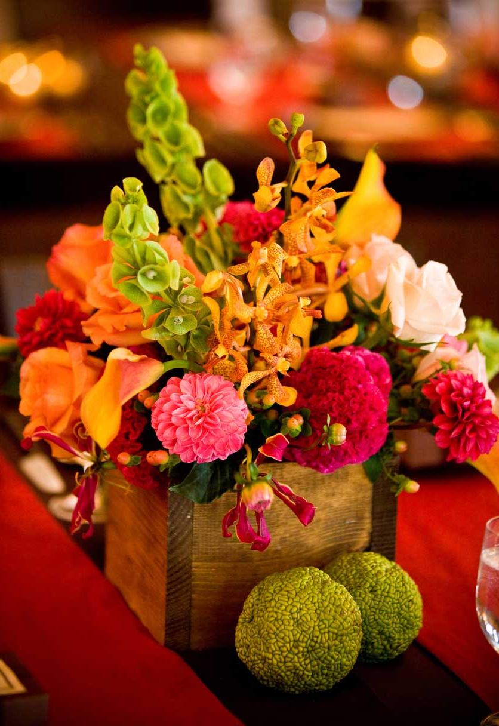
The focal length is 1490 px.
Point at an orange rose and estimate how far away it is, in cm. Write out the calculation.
Position in the image: (57, 390)
Endpoints: (52, 454), (68, 342)
Size in the image = √((68 - 52)² + (454 - 342)²) = 113 px
Real size ≈ 9.6 cm
Depth = focal length · real size / size in the image = 1490 · 9.6 / 113 = 126.6 cm
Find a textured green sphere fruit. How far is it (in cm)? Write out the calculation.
Position in the image: (299, 631)
Endpoints: (237, 652), (357, 609)
Size in the image = √((357 - 237)² + (652 - 609)²) = 127 px
Real size ≈ 10.3 cm
Depth = focal length · real size / size in the image = 1490 · 10.3 / 127 = 120.8 cm
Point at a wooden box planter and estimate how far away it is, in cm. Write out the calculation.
Position in the image: (228, 570)
Endpoints: (112, 581), (395, 503)
Size in the image = √((395 - 112)² + (581 - 503)²) = 294 px
Real size ≈ 25.6 cm
Depth = focal length · real size / size in the image = 1490 · 25.6 / 294 = 129.7 cm
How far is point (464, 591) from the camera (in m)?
1.414
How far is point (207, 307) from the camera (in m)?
1.198
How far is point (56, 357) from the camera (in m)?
1.274
